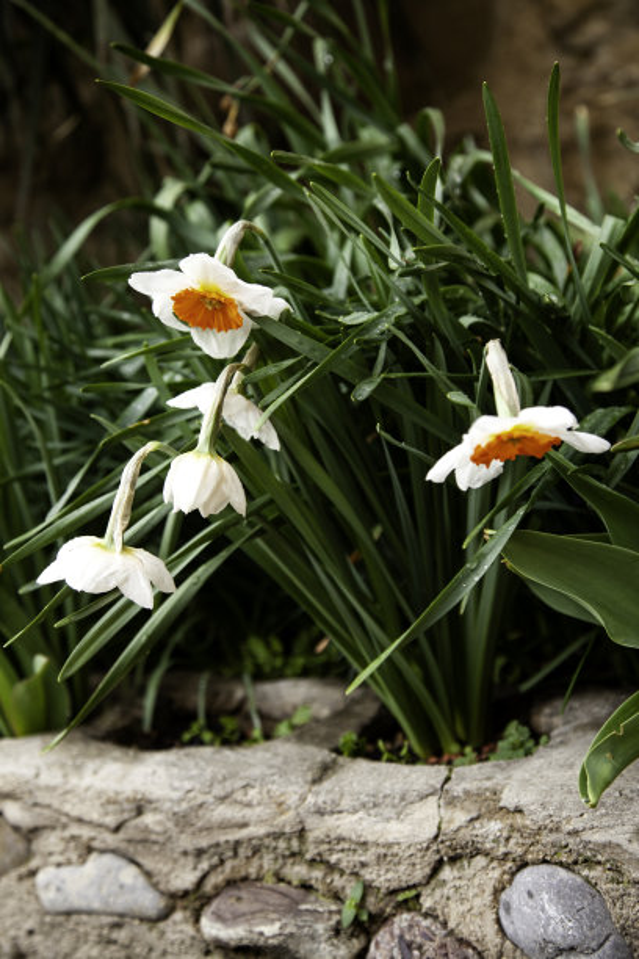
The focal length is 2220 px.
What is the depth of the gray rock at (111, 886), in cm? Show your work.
Opposite edges: (35, 890), (168, 899)
Real span: about 5.9 cm
Span in pixels = sqrt((168 - 35)^2 + (899 - 890)^2) = 133 px
Depth = focal length * real span / span in pixels = 2220 * 5.9 / 133 = 98.5 cm
